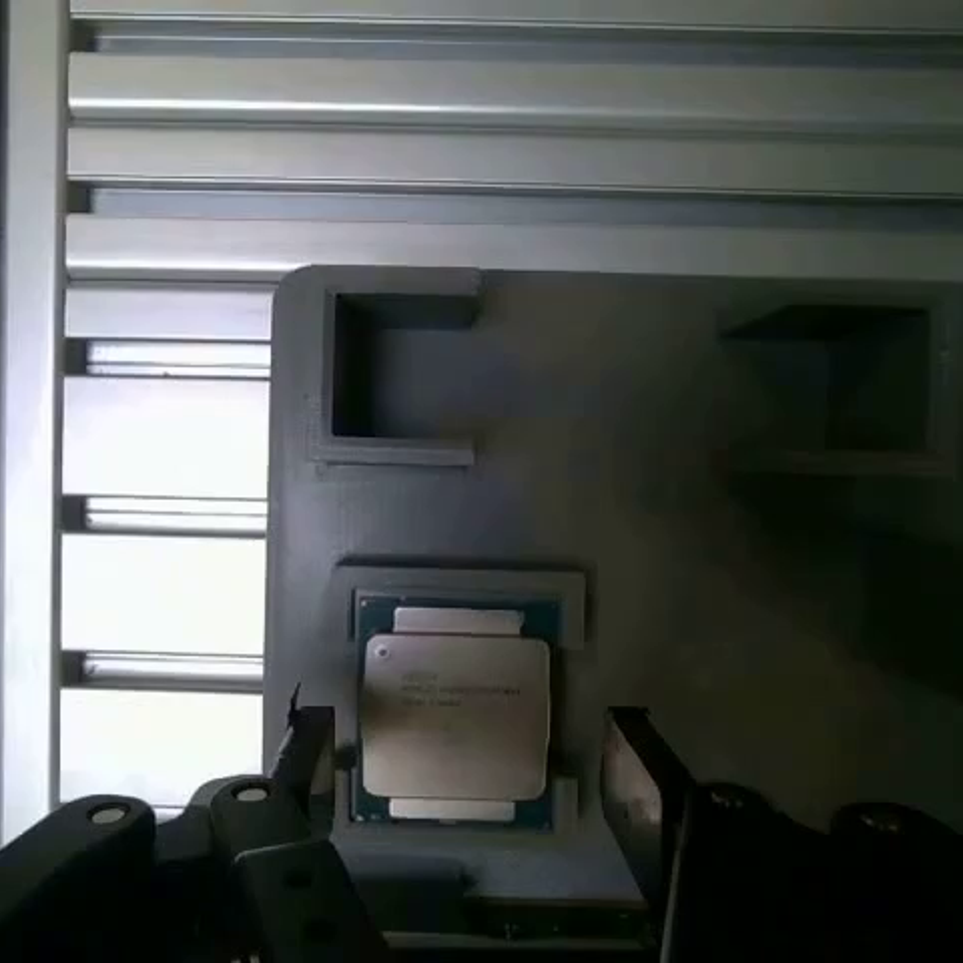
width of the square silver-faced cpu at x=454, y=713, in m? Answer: It's about 0.042 m across.
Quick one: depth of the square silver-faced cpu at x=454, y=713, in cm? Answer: The square silver-faced cpu at x=454, y=713 sits about 17.9 cm away.
